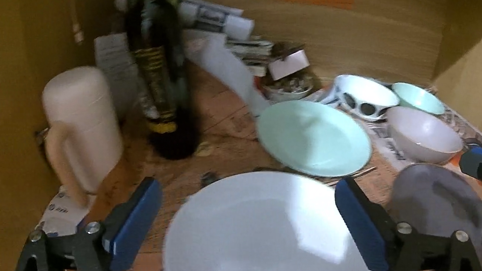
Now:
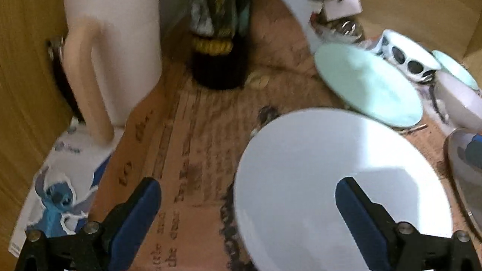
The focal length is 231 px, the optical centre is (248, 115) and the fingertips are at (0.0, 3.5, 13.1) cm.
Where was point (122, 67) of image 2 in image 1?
[89, 152]
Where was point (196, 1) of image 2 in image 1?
[141, 92]
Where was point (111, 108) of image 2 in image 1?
[86, 181]
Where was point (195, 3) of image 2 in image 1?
[141, 93]
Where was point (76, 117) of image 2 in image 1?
[63, 185]
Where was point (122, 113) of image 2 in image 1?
[94, 185]
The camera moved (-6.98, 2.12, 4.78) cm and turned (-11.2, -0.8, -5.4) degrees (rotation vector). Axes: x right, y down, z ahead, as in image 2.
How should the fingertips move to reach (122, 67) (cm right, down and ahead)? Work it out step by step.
Same point in image 1: (89, 152)
Lens distortion: too large to triangulate
Depth ≈ 16.0 cm
Right of the camera ≈ -9.9 cm
Down from the camera ≈ -3.7 cm
From the fingertips = (right, down, depth) − fingertips = (-9.9, -3.7, 16.0) − (0.0, 3.5, 13.1) = (-9.9, -7.2, 2.9) cm
Would closing now pinch that exact spot? no
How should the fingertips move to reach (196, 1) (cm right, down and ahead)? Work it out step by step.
Same point in image 1: (141, 92)
Lens distortion: too large to triangulate
Depth ≈ 20.0 cm
Right of the camera ≈ -5.1 cm
Down from the camera ≈ -11.0 cm
From the fingertips = (right, down, depth) − fingertips = (-5.1, -11.0, 20.0) − (0.0, 3.5, 13.1) = (-5.1, -14.5, 6.9) cm
Would closing now pinch that exact spot? no
